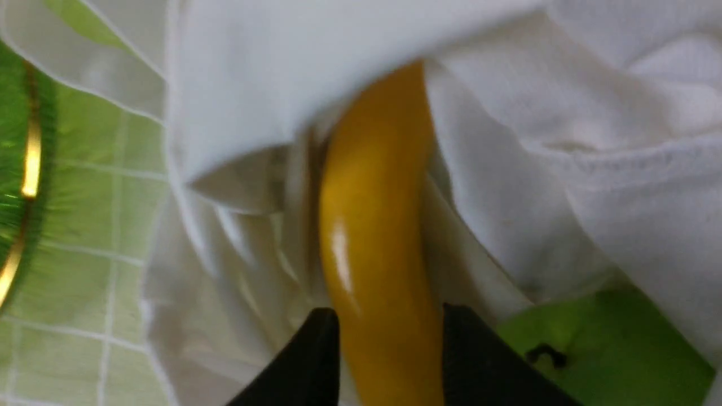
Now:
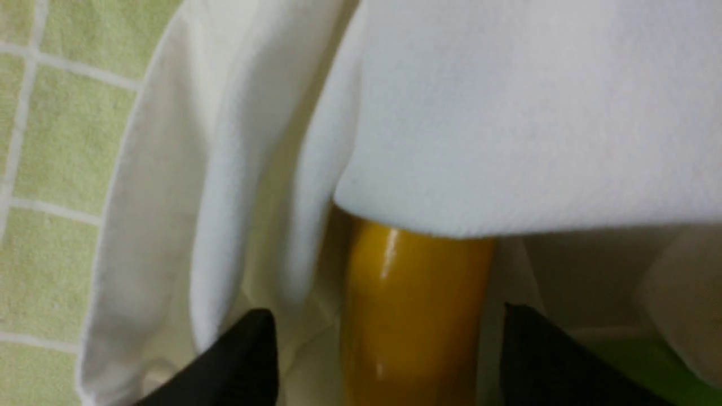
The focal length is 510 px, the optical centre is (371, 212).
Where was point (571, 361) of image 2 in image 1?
on the gripper
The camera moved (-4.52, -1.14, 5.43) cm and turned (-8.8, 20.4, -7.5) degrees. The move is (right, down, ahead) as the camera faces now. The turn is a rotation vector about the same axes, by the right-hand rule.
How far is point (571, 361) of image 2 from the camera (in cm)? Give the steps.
In image 1: it moves with the camera, so can't triangulate
Estimated depth ≈ 8.8 cm
